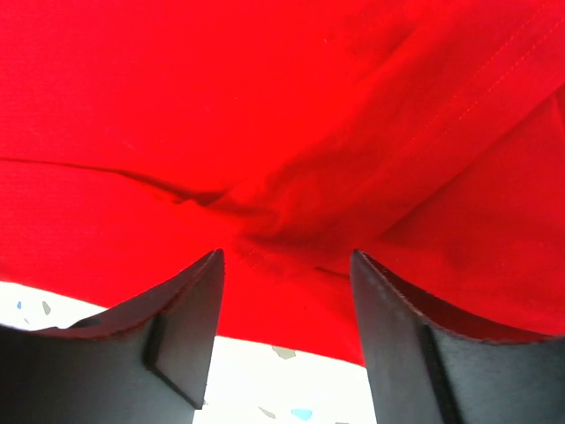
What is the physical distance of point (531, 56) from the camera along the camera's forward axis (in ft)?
0.376

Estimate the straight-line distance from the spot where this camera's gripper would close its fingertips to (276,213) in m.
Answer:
0.035

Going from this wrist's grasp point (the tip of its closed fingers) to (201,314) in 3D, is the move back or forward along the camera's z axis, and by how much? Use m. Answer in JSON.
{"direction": "back", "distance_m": 0.039}

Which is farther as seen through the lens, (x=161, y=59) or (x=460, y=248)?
(x=161, y=59)

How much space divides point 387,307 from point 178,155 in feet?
0.467

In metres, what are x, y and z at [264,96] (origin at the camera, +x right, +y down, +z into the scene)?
(-0.012, -0.055, 0.158)

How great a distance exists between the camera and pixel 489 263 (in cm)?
14.5

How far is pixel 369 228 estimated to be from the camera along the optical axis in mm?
161

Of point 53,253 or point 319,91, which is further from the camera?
point 53,253

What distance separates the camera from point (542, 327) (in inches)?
5.77

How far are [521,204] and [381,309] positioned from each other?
7.7 cm

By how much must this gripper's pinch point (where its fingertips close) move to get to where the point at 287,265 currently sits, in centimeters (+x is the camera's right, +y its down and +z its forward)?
(0.0, 0.8, 3.9)

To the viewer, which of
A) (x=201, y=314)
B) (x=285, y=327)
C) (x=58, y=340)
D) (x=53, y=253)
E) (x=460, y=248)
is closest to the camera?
(x=58, y=340)

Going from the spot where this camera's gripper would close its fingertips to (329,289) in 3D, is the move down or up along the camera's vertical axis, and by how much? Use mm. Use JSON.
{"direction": "down", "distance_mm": 20}

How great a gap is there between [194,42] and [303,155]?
74mm

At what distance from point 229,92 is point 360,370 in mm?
171

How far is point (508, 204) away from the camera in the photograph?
0.440 ft

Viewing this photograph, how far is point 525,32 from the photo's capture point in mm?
113

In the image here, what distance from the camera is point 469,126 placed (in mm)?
130

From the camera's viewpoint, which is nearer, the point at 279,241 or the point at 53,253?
the point at 279,241

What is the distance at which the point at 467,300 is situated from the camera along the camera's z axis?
0.511ft

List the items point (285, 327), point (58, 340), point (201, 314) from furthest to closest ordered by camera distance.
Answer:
point (285, 327) → point (201, 314) → point (58, 340)

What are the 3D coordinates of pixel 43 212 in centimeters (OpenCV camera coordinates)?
(-18.7, -0.4, 26.1)

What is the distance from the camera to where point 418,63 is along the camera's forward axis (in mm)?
129

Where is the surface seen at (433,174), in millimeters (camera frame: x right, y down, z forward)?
(59, -18, 141)

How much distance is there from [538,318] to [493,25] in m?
0.118

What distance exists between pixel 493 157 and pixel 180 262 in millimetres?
181
